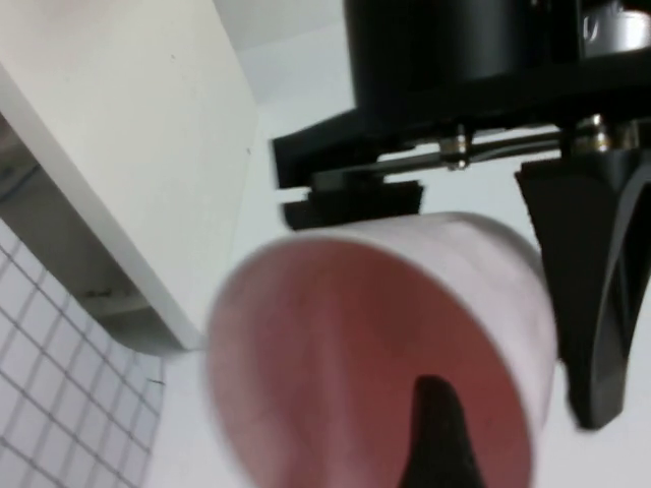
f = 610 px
Query: does the point at x=97, y=84 sit further than 1 m away from the lens
Answer yes or no.
Result: No.
Query: What distance separates the point at x=61, y=105 from the camera? Reply in plain English.
Result: It's 0.604 m away.
Query: Find the depth of the point at x=126, y=99. Reply in plain English.
Result: Looks like 0.706 m.
Query: Which sits further from the lens, the point at x=154, y=18 or the point at x=433, y=397? Reply in plain English.
Result: The point at x=154, y=18 is deeper.
Query: How far back from the lens is the point at x=105, y=223? Reply in plain English.
Result: Estimated at 0.654 m.
